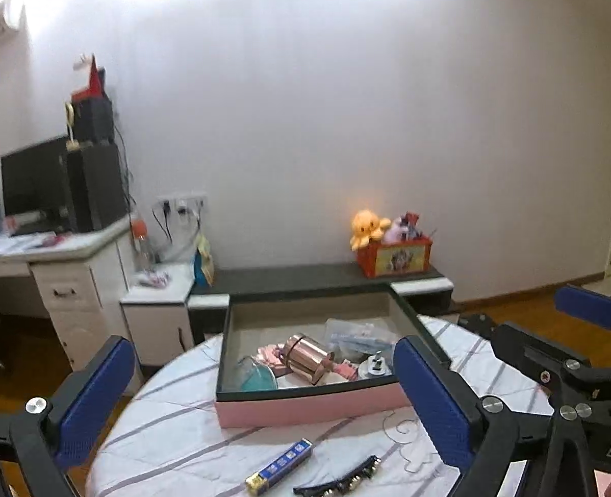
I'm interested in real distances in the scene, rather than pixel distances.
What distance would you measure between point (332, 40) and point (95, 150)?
1.17 m

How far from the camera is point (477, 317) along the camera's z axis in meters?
1.67

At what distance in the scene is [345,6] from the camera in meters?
1.19

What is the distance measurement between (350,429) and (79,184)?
124.2cm

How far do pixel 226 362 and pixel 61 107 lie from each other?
163.4cm

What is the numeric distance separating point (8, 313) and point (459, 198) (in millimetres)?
3044

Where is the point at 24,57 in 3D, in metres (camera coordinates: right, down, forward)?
(-1.547, -1.122, 0.978)

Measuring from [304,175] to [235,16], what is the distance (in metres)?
0.85

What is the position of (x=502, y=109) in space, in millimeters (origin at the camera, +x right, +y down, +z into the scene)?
(1178, -784, 1440)

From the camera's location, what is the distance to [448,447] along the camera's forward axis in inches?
2.77

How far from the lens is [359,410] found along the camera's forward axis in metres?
0.32

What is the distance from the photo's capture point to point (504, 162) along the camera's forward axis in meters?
1.53

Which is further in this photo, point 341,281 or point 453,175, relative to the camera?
point 453,175

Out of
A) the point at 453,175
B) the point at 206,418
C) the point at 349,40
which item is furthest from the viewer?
the point at 453,175

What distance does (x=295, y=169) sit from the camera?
1409mm

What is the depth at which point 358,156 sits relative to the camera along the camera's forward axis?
1.43 meters

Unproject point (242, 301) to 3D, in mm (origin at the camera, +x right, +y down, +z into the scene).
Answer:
(-102, 87, 499)

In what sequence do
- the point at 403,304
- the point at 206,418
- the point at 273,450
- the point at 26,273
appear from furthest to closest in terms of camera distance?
the point at 26,273 > the point at 403,304 > the point at 206,418 > the point at 273,450

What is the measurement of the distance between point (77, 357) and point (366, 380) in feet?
4.18

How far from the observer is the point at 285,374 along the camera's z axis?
0.37m

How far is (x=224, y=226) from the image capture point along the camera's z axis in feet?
4.75

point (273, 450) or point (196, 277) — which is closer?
point (273, 450)

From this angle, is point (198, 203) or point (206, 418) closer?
point (206, 418)
